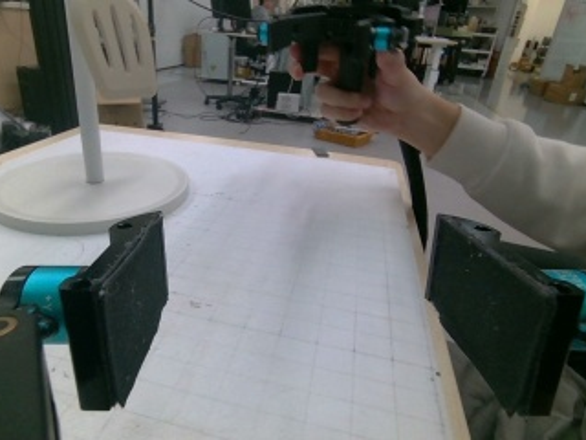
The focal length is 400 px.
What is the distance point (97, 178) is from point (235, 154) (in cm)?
21.9

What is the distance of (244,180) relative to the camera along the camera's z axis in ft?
1.648

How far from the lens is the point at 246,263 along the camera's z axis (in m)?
0.334

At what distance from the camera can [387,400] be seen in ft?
0.740

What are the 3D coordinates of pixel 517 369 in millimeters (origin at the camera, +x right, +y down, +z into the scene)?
(38, 25, 71)

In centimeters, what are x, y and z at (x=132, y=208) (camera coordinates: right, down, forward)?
(-15.6, -1.2, 37.5)

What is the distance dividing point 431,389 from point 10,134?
101.29 inches

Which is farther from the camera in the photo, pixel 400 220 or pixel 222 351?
pixel 400 220

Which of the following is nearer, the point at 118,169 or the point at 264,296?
the point at 264,296

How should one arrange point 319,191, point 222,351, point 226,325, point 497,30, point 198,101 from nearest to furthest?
point 222,351
point 226,325
point 319,191
point 198,101
point 497,30

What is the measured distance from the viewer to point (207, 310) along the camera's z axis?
274mm

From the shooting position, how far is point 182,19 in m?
4.916

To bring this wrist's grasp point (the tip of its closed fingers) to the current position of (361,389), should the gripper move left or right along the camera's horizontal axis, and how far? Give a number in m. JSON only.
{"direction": "right", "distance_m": 0.039}

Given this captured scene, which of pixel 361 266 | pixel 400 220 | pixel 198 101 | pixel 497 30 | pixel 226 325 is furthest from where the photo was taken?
pixel 497 30

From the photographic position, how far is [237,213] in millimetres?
415

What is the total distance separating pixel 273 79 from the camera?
11.567 feet

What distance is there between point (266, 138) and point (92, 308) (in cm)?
309.0

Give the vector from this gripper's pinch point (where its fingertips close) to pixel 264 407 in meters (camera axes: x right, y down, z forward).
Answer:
(-0.015, 0.093, 0.097)

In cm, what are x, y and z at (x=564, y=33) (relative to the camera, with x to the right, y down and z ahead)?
(332.4, -228.7, 516.4)

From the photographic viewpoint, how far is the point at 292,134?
10.553ft

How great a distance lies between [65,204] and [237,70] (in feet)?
13.990

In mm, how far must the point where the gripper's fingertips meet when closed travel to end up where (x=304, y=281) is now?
209

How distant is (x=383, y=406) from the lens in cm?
22.2

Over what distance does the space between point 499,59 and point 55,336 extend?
6423mm

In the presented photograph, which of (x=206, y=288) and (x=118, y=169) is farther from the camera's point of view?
(x=118, y=169)

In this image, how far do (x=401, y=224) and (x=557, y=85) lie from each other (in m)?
6.117

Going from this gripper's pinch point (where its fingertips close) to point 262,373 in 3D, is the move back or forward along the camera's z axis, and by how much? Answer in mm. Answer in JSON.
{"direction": "forward", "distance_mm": 118}
